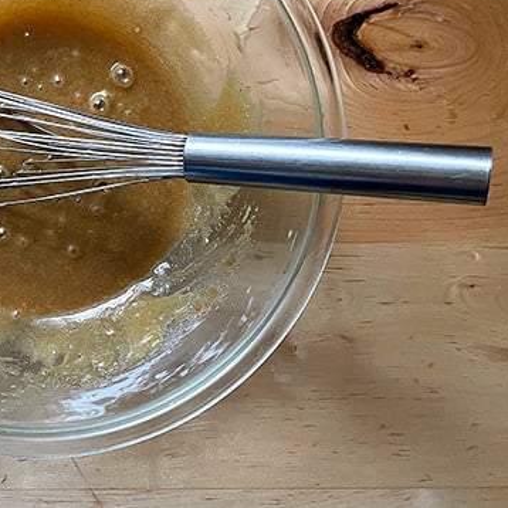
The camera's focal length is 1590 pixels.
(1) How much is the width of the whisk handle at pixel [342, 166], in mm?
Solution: Close to 19 millimetres.
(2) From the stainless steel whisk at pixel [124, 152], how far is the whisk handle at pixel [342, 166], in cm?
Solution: Roughly 11.3 centimetres.
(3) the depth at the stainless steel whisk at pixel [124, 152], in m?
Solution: It's about 0.678 metres away.
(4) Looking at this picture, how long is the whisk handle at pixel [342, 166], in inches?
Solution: 4.6 inches or so.
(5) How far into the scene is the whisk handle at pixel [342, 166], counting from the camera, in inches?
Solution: About 23.6 inches from the camera.
